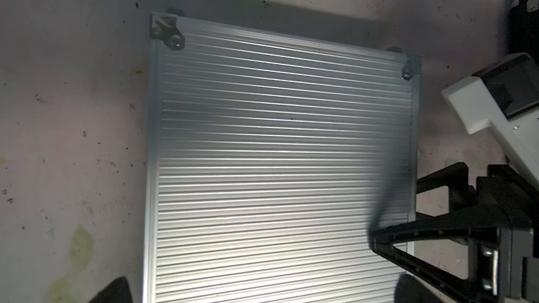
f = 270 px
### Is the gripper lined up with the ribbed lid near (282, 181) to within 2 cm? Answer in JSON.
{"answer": false}

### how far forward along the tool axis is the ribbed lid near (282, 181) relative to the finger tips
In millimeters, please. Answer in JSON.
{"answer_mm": 86}

